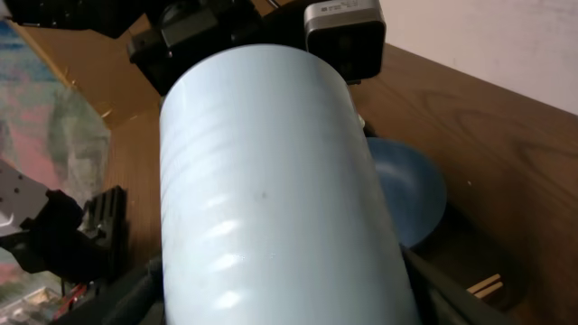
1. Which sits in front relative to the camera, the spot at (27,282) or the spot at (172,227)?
The spot at (172,227)
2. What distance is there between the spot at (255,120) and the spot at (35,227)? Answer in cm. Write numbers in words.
Forty-three centimetres
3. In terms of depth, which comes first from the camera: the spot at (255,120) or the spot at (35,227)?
The spot at (255,120)
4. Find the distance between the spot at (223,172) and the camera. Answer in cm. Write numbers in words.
Eight centimetres
